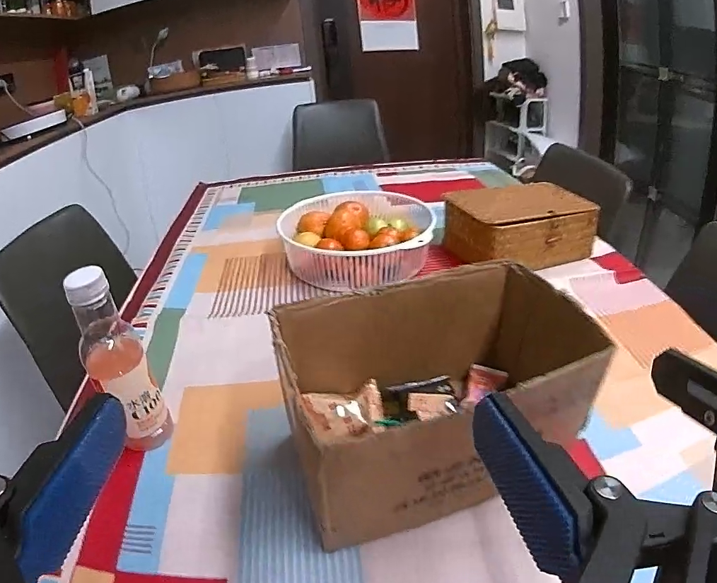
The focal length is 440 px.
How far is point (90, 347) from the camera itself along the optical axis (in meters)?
0.333

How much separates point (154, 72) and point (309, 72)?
79.3 cm

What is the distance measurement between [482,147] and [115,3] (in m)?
2.133

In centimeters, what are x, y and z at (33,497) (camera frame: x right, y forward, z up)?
(-6.3, 6.2, -4.3)

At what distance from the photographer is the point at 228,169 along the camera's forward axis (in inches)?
77.54

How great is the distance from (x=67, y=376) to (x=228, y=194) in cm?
63.7

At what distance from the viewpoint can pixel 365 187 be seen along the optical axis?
1.084 m

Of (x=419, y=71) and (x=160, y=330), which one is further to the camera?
(x=419, y=71)

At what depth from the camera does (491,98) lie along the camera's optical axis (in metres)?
2.238

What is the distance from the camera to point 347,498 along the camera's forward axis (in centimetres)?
26.1

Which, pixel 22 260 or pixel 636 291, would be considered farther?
pixel 22 260

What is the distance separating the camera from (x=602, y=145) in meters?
1.794

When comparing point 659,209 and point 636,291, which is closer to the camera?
point 636,291

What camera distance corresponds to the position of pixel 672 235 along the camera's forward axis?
147.7 cm

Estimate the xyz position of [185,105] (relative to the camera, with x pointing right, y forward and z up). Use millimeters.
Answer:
(-788, 1779, 869)

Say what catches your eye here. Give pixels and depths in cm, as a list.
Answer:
- white cap [86, 286]: 30.9 cm
- multicoloured patchwork cloth [220, 431]: 42.3 cm

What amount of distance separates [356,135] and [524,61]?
1.199 meters

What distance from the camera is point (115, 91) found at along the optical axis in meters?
1.742
